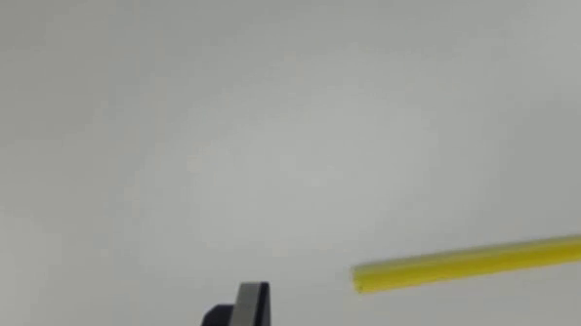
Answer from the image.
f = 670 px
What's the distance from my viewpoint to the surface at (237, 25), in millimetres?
Looks like 205 mm.

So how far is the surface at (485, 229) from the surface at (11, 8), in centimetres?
Just about 19.7 cm.

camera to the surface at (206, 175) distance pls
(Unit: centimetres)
Maybe 23.2 cm.

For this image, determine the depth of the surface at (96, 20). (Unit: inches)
Somewhere near 7.6 in.

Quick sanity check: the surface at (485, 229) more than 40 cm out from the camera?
No

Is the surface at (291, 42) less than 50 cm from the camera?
Yes

